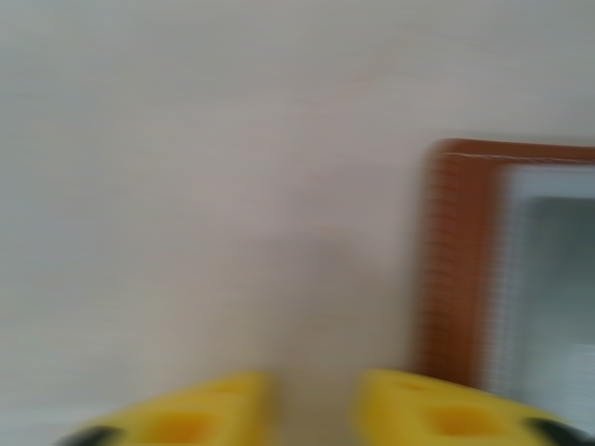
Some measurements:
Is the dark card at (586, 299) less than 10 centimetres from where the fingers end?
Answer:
yes
